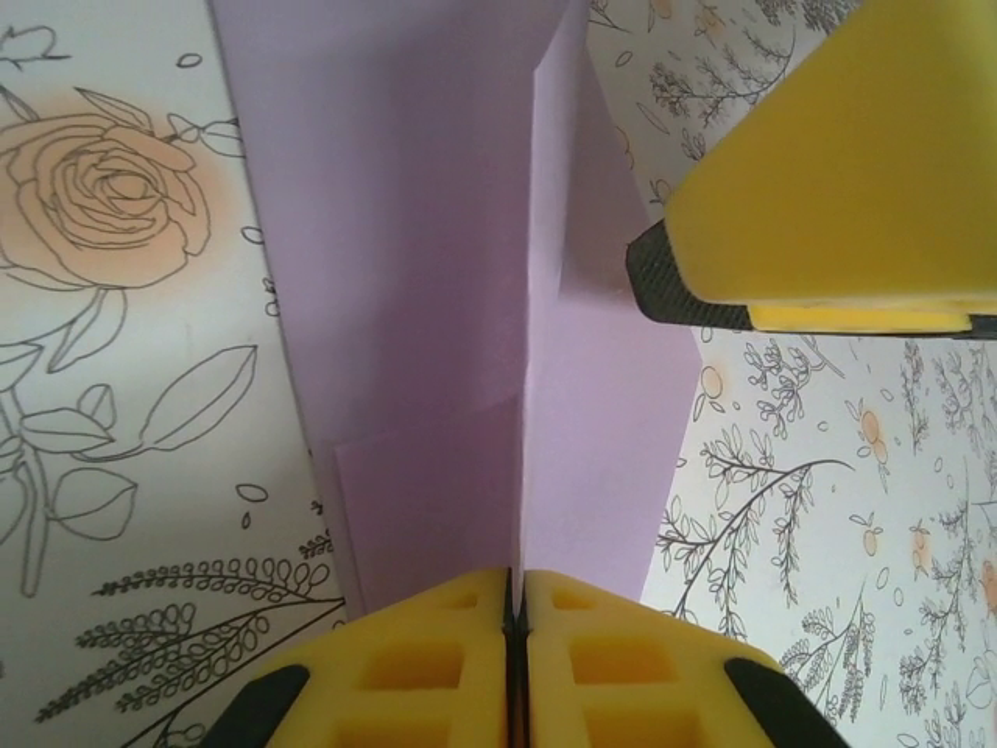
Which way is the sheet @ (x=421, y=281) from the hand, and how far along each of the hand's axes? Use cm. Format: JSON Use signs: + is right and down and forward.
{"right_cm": -1.7, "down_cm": -3.8, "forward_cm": 4.1}
